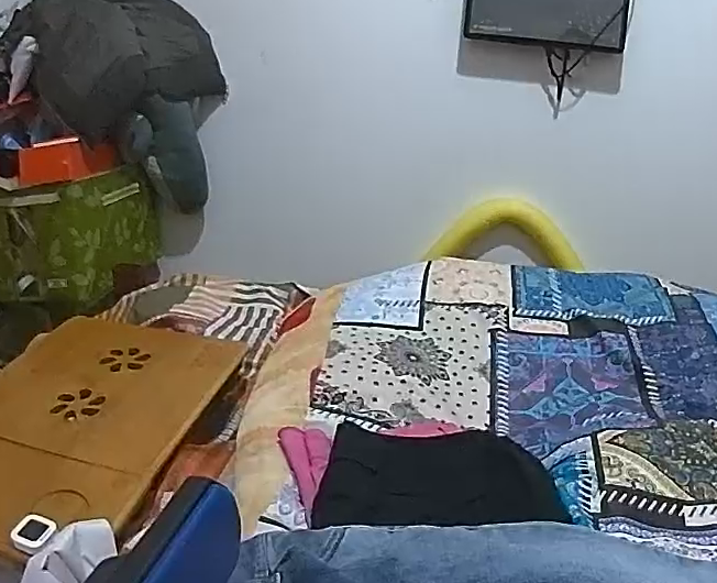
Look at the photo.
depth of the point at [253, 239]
195.3 cm.
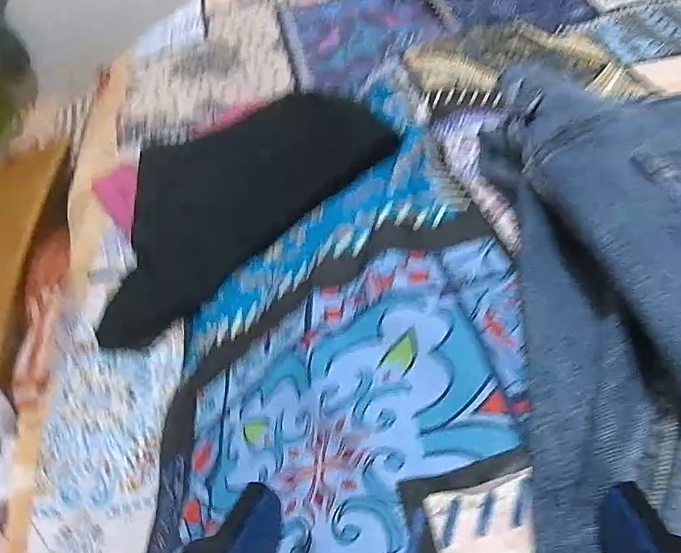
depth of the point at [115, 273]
39.4 cm.
